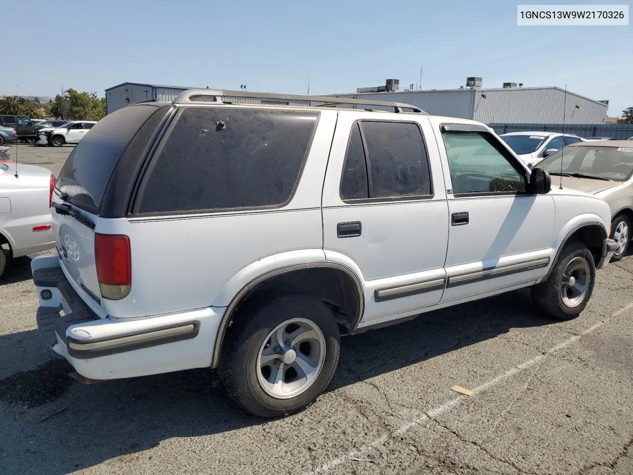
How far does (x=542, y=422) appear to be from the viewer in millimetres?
3344

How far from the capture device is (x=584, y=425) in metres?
3.34

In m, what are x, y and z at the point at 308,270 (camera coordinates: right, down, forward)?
(-0.05, 0.21, 3.31)

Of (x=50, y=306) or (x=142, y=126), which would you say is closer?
(x=142, y=126)

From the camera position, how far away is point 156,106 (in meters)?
3.01

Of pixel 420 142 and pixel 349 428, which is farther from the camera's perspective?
pixel 420 142

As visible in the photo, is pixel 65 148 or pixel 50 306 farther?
pixel 65 148

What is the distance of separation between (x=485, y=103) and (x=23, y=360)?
121 ft

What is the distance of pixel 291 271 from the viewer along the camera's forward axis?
3.12 meters

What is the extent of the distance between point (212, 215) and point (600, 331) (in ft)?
13.2

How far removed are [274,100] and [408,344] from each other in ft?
7.86

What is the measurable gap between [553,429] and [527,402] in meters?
0.32

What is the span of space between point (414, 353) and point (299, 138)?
2.16m

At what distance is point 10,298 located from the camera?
5.35m

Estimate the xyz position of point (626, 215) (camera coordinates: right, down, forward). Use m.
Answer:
(4.53, -0.32, 7.52)

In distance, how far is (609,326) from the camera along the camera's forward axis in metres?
5.07

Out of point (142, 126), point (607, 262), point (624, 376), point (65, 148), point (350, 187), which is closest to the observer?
point (142, 126)

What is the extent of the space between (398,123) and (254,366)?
1992 millimetres

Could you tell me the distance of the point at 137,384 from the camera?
12.1ft

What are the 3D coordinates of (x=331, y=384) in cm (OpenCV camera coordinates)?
(11, 108, 377)

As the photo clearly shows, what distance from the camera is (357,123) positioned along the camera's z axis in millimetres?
3512

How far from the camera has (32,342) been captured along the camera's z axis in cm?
427

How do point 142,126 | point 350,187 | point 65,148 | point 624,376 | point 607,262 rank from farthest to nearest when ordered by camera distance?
point 65,148 > point 607,262 > point 624,376 > point 350,187 > point 142,126
